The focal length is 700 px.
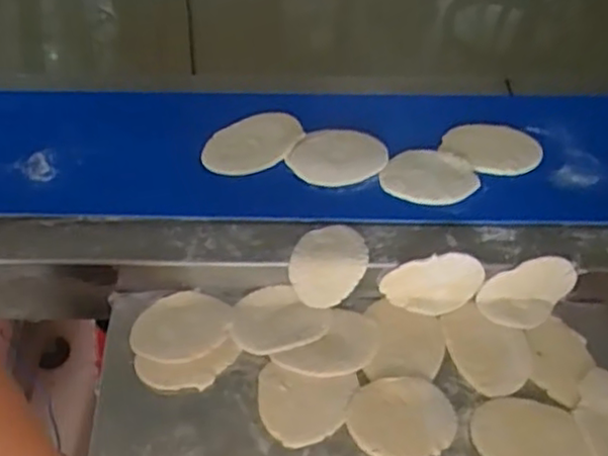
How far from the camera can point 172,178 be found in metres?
0.69

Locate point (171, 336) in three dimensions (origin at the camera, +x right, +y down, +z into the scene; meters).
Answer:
(-0.124, 0.101, 0.640)

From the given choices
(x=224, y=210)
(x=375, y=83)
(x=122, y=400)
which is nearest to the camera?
(x=122, y=400)

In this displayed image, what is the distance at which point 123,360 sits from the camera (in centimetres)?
63.3

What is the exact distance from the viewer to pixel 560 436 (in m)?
0.62

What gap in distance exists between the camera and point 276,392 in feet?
2.04

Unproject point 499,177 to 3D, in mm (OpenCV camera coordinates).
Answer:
(196, -51, 726)

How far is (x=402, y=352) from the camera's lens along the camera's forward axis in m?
0.65

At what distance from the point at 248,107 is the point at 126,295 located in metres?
0.25

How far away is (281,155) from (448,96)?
0.20 metres

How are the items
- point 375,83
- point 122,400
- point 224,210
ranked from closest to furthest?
point 122,400 < point 224,210 < point 375,83

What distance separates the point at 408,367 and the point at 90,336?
0.93m

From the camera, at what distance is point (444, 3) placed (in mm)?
1956

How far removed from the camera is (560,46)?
6.437 feet

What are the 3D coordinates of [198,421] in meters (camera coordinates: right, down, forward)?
(-0.092, 0.169, 0.602)

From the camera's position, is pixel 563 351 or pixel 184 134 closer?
pixel 563 351

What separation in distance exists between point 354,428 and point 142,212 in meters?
0.28

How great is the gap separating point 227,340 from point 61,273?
174 mm

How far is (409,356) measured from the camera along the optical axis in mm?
645

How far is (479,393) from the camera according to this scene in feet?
2.09

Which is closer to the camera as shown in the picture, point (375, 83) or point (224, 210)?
point (224, 210)

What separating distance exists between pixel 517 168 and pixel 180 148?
0.35 meters

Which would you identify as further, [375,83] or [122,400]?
[375,83]
